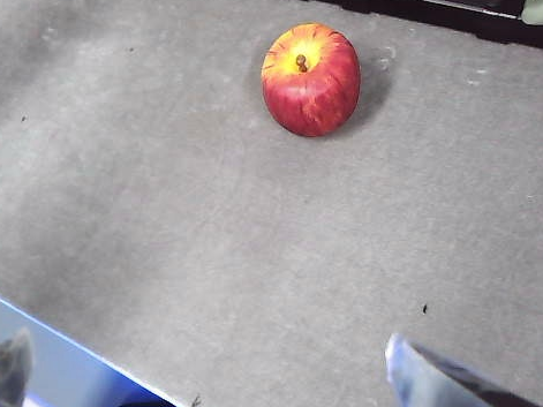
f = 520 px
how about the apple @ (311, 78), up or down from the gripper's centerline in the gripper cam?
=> up
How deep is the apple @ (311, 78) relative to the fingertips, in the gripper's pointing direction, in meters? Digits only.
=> 0.250
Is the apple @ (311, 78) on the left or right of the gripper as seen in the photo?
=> right
